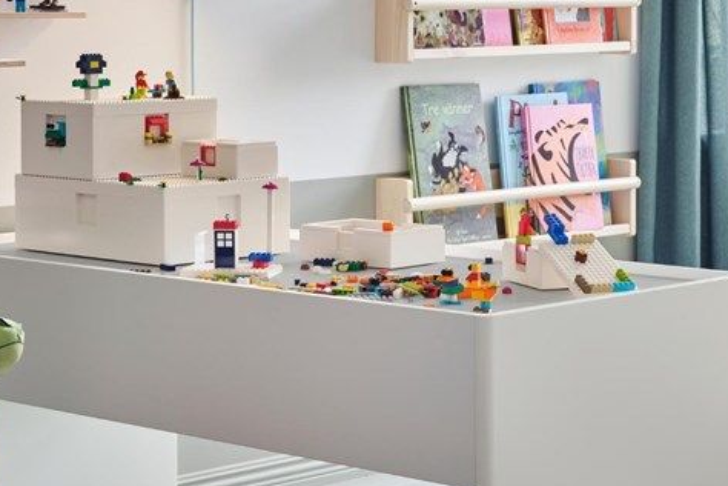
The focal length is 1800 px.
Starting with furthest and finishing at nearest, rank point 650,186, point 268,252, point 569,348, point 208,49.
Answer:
point 650,186
point 208,49
point 268,252
point 569,348

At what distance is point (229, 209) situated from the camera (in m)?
3.00

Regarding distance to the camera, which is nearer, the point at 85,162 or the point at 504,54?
the point at 85,162

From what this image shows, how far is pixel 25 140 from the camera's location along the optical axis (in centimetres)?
309

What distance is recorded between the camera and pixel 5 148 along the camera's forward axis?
325 cm

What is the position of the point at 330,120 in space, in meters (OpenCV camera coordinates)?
(-0.07, -0.25, 3.72)

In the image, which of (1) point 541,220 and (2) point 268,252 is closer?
(2) point 268,252

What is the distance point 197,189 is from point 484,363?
2.60 feet

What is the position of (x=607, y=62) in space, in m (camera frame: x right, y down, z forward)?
(0.57, -0.43, 4.27)

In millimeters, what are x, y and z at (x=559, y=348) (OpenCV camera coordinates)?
(260, 140, 2391)

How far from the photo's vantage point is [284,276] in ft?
9.20

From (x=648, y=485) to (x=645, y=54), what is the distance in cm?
194

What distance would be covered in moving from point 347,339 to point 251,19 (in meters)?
1.22

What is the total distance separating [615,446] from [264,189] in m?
0.85

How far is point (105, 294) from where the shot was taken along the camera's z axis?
112 inches

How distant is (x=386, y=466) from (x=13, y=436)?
1071 mm

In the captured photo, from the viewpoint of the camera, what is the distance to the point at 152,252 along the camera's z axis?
289 cm

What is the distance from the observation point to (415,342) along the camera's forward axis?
2.41m

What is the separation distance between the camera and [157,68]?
3.42m

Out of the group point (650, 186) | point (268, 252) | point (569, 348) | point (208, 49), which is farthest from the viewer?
point (650, 186)

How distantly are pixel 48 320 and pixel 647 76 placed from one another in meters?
1.89

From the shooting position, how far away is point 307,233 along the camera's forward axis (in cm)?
295

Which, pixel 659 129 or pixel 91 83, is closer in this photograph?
pixel 91 83
